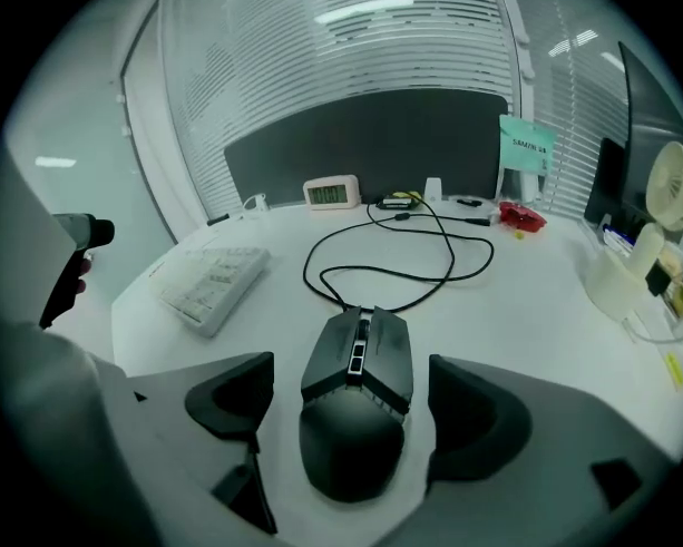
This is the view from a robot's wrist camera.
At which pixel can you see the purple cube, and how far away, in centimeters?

I don't see any purple cube in this image.

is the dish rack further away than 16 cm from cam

There isn't a dish rack in this view.

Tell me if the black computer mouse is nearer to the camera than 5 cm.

No

